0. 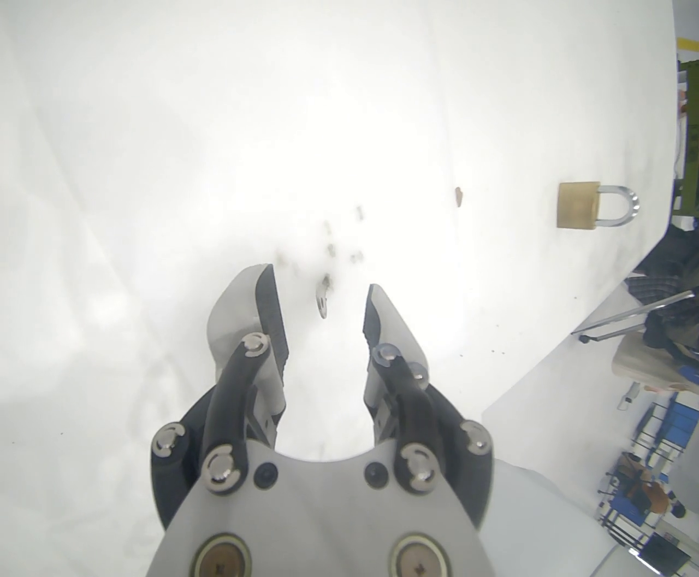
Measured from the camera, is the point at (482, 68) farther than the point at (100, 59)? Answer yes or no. Yes
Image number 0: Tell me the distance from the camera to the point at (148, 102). Approx. 10 centimetres
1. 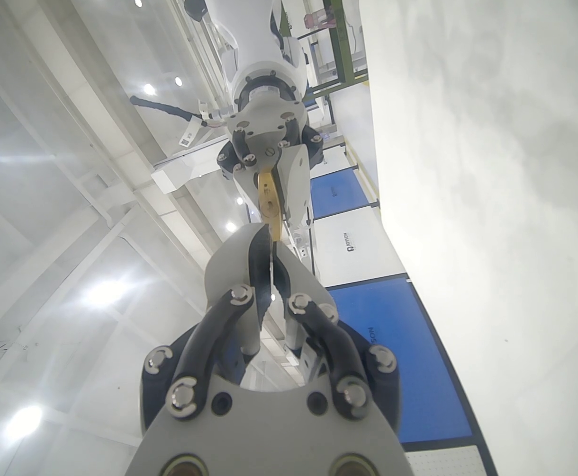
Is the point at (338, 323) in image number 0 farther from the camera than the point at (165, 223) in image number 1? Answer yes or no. No
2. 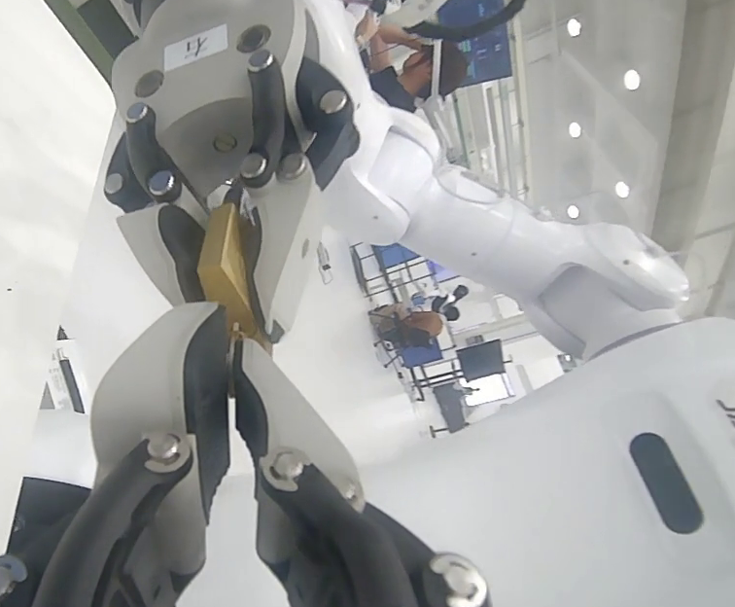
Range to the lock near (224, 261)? Approx. 12 centimetres
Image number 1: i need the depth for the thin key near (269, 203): Approx. 16 centimetres
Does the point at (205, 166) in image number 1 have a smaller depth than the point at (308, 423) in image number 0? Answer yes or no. No
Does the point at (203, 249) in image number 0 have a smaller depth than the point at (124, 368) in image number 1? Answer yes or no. Yes
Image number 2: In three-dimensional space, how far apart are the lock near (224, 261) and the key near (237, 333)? Approx. 2 centimetres
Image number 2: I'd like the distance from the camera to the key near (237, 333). Approx. 13 centimetres
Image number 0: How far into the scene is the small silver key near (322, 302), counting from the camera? Approx. 16 centimetres
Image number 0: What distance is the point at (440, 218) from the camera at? Approx. 19 centimetres
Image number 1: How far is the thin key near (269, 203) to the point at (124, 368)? Approx. 373 centimetres
